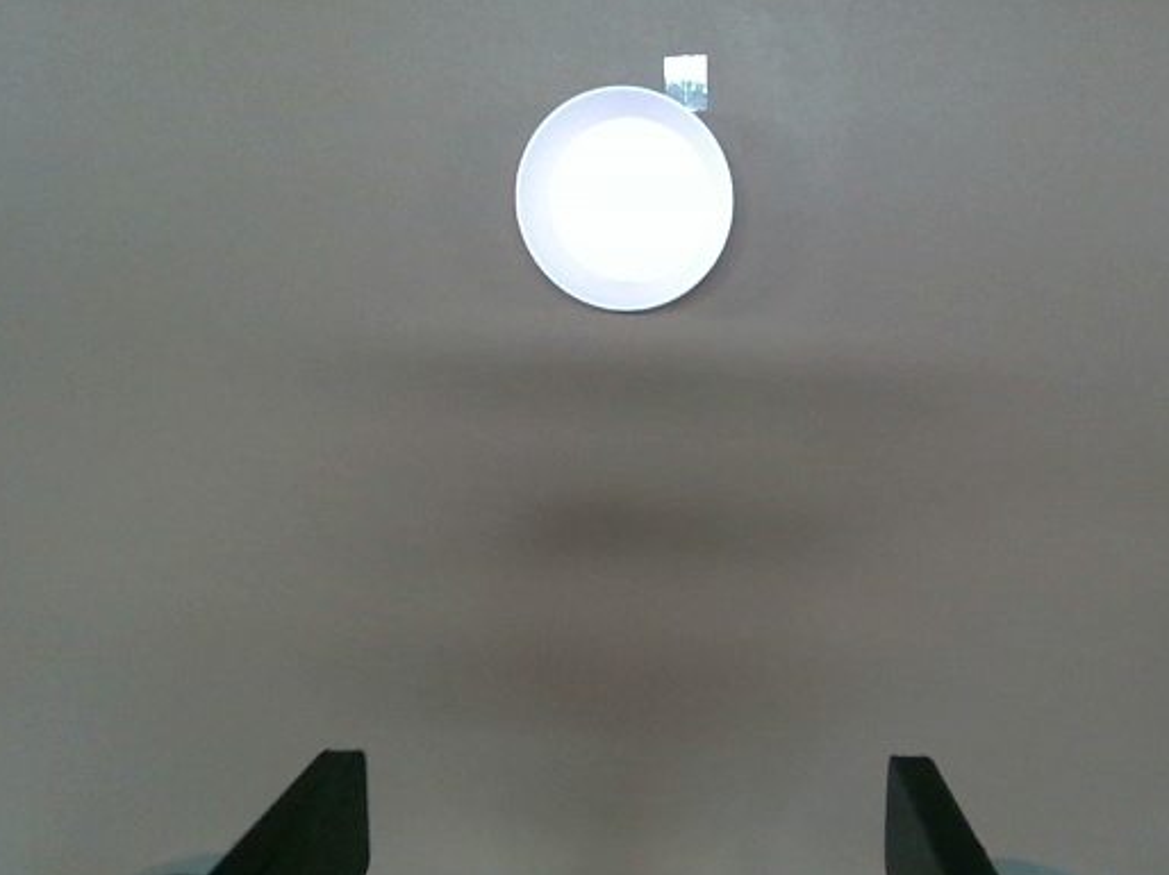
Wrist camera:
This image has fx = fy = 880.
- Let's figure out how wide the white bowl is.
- Looks like 12.7 cm.
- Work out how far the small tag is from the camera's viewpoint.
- The depth is 50.4 cm.
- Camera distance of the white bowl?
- It's about 51.9 cm away.
